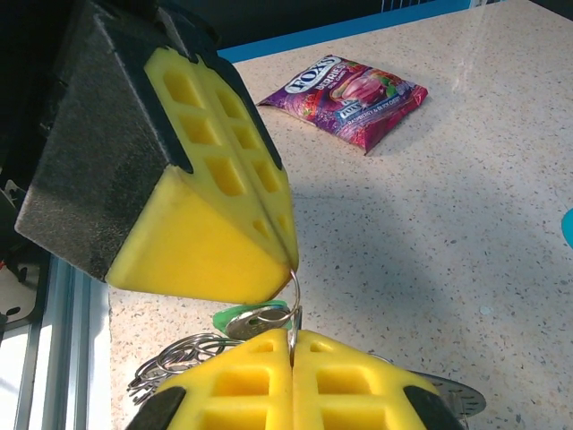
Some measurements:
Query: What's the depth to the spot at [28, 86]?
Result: Roughly 83 mm
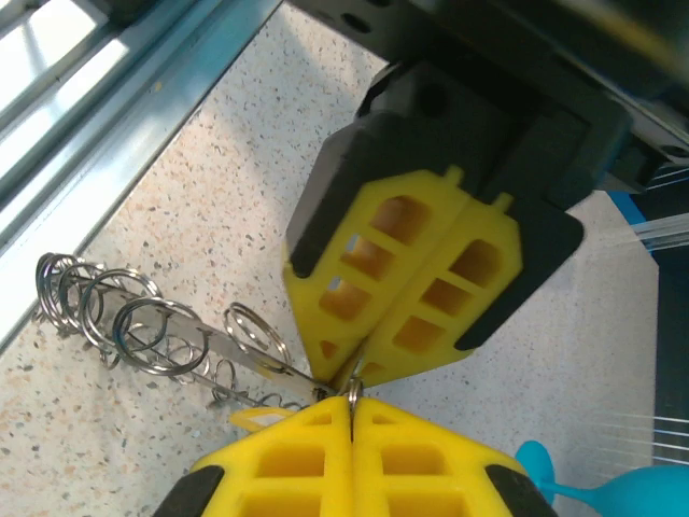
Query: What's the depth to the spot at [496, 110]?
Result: Roughly 78 mm
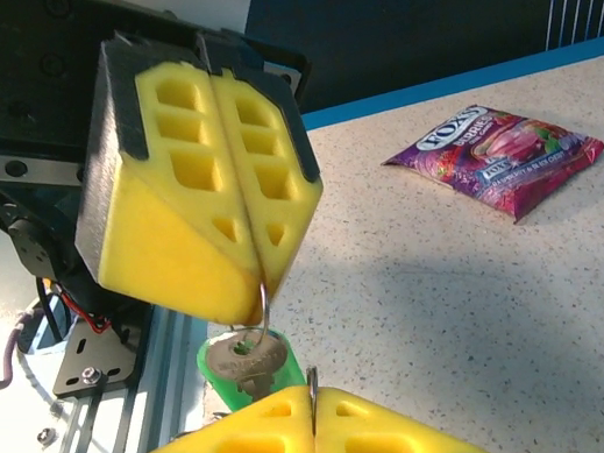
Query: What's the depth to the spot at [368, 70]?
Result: Roughly 642 mm
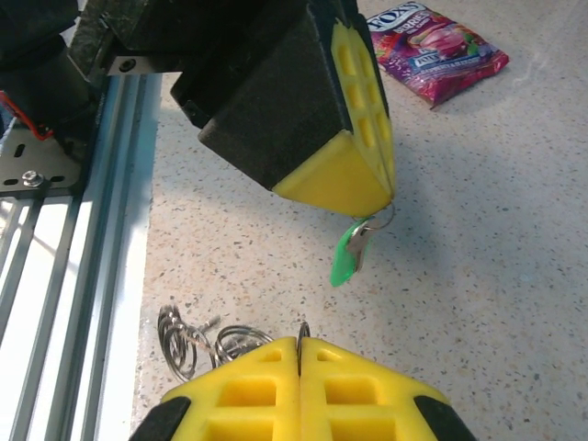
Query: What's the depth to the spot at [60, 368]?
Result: Roughly 222 mm
